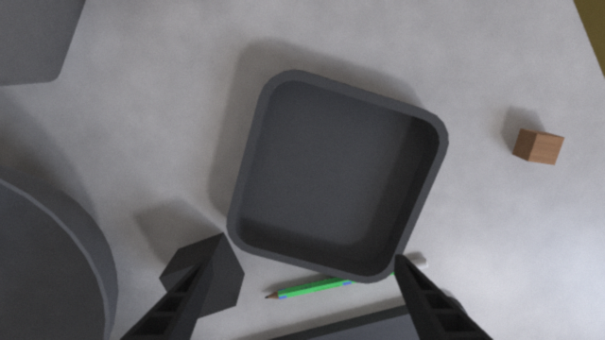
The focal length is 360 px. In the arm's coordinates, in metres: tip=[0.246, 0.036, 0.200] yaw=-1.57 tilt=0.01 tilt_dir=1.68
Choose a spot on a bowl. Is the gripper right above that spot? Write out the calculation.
Bowl: at (52, 264)
Where the gripper would land: (303, 173)
Error right in the image ≈ -0.218 m
Error up in the image ≈ -0.081 m
Image right, in the arm's axes = (cos(yaw), sin(yaw)) = (cos(-1.57), sin(-1.57)) = (0.001, -1.000)
Image up, in the arm's axes = (-sin(yaw), cos(yaw)) = (1.000, 0.001)
Move = error right × image right + error up × image up = -0.218 × (0.001, -1.000) + (-0.081) × (1.000, 0.001) = (-0.081, 0.218) m
Goal = tip + move = (0.246, 0.036) + (-0.081, 0.218) = (0.165, 0.254) m
Length of the move = √((-0.081)² + 0.218²) = 0.233 m
Lined up (within 0.02 m)? 0.233 ≥ 0.02, so no
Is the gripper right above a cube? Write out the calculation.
Cube: at (223, 272)
Where the gripper would land: (303, 173)
Error right in the image ≈ -0.062 m
Error up in the image ≈ -0.069 m
Image right, in the arm's axes = (cos(yaw), sin(yaw)) = (cos(-1.57), sin(-1.57)) = (0.001, -1.000)
Image up, in the arm's axes = (-sin(yaw), cos(yaw)) = (1.000, 0.001)
Move = error right × image right + error up × image up = -0.062 × (0.001, -1.000) + (-0.069) × (1.000, 0.001) = (-0.069, 0.062) m
Goal = tip + move = (0.246, 0.036) + (-0.069, 0.062) = (0.177, 0.098) m
Length of the move = √((-0.069)² + 0.062²) = 0.093 m
Lined up (within 0.02 m)? 0.093 ≥ 0.02, so no
